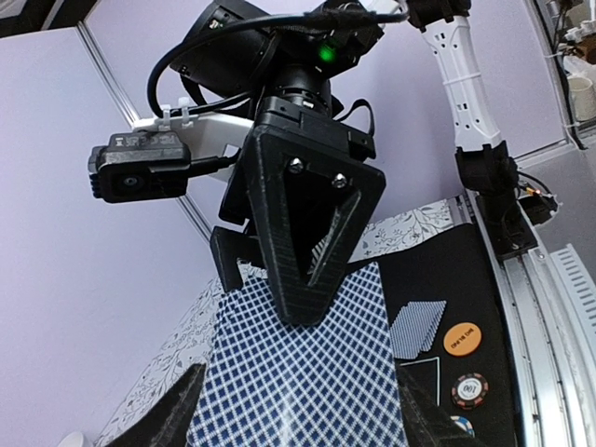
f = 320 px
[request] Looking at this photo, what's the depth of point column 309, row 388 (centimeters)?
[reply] 8.3 centimeters
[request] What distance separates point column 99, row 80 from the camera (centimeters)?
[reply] 76.7 centimeters
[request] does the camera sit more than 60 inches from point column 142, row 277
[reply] nope
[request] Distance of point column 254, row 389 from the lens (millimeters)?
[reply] 83 millimeters
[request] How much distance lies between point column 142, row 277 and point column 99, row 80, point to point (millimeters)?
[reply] 602 millimeters
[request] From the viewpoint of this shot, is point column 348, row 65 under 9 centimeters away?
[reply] nope
